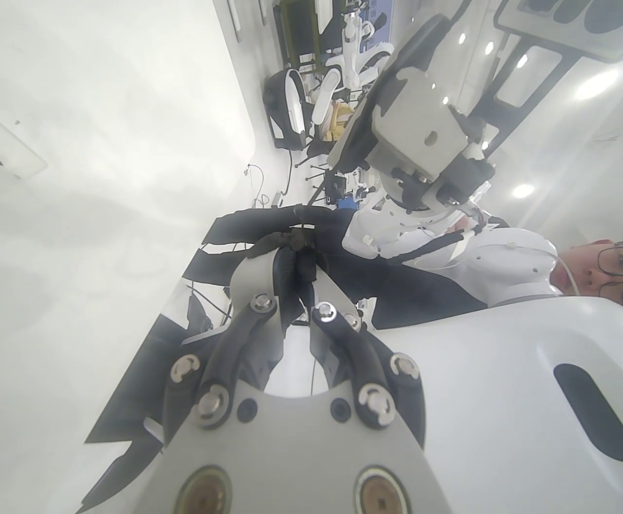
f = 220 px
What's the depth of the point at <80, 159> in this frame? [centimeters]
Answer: 22.2
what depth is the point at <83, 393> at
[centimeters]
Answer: 22.6
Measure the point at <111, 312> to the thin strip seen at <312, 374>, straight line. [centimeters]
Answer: 26.3
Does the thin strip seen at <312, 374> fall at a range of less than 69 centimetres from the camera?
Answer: Yes.
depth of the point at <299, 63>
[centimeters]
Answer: 267.7
